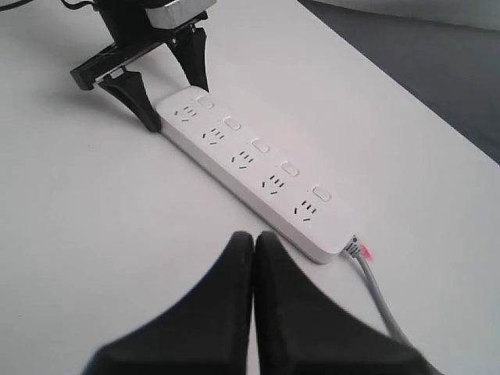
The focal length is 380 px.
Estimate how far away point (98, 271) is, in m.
0.32
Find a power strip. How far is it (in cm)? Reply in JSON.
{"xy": [309, 215], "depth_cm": 38.0}
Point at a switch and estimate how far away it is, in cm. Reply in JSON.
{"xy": [318, 191], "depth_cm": 40.2}
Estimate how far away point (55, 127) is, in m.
0.40
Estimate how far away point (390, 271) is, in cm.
40.1
